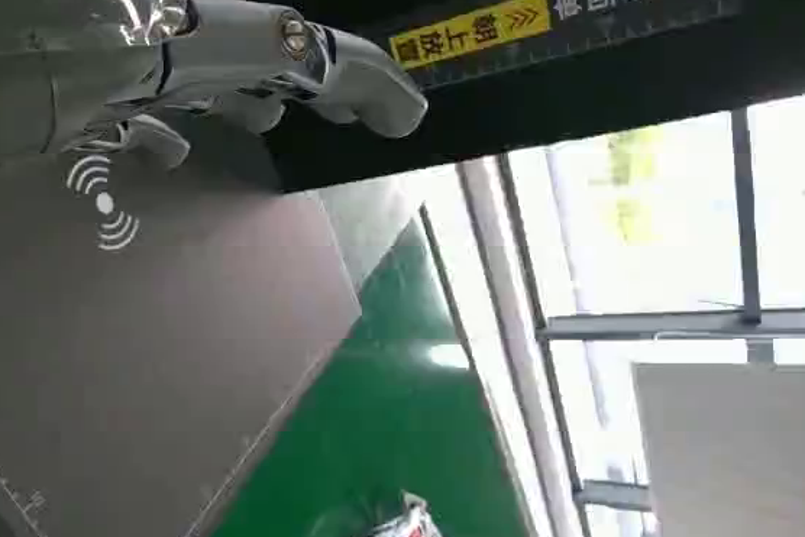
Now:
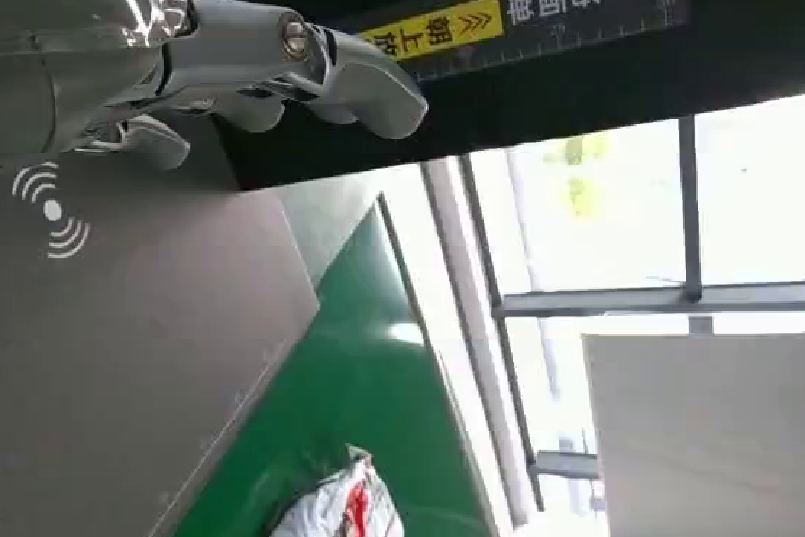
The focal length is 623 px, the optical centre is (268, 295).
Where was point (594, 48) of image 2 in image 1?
[644, 41]
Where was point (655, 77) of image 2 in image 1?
[708, 68]
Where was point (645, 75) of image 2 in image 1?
[697, 67]
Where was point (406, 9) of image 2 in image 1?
[453, 8]
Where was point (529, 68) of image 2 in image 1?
[577, 63]
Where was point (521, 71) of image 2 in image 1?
[569, 66]
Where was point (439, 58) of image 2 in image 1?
[484, 55]
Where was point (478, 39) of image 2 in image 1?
[525, 36]
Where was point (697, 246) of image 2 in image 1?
[754, 269]
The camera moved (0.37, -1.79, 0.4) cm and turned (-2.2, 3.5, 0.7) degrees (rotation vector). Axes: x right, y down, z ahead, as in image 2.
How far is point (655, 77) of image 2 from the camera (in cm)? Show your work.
Same point in image 1: (708, 68)
Lens distortion: small
Without the rotation = (708, 68) rotated by (2.2, -3.5, -0.7) degrees = (656, 45)
Shift in y = 45 - 77 = -32 px
Pixels from centre = 45 - 295 = -250 px
Depth = (focal length * move down - pixels from centre * move ahead) / shift = (623 * (-1.79) - (-250) * 0.4) / (-32) = (-1115.17 - (-100)) / (-32) = -1015.17 / (-32) = 31.7 cm
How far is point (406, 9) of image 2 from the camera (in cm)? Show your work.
Same point in image 1: (453, 8)
Lens distortion: small
Without the rotation = (453, 8) rotated by (2.2, -3.5, -0.7) degrees = (412, -19)
Shift in y = -19 - 9 = -28 px
Pixels from centre = -19 - 295 = -314 px
Depth = (focal length * move down - pixels from centre * move ahead) / shift = (623 * (-1.79) - (-314) * 0.4) / (-28) = (-1115.17 - (-125.6)) / (-28) = -989.57 / (-28) = 35.3 cm
